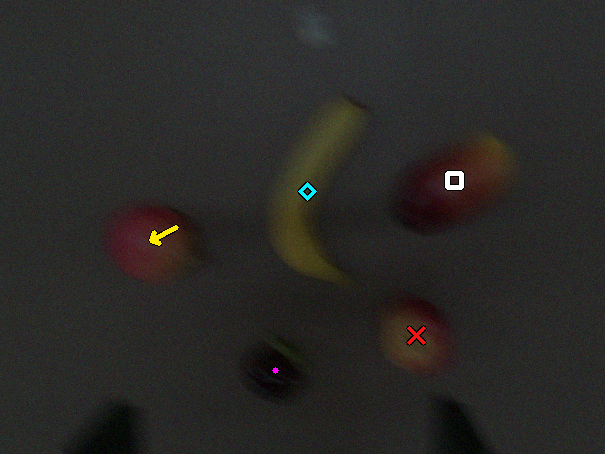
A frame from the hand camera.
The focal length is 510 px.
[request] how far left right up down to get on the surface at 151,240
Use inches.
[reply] left: 6.0; up: 0.7
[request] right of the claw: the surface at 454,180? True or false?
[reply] True.
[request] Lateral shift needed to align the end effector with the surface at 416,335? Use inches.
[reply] right: 4.0
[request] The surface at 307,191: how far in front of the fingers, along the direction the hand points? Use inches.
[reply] 13.1
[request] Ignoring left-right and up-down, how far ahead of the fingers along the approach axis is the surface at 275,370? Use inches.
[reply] 13.7
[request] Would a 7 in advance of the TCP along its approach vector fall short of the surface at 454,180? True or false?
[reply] True.
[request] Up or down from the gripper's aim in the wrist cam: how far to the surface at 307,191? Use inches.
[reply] up: 2.5
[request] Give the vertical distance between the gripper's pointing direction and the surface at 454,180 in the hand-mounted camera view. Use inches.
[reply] up: 2.9
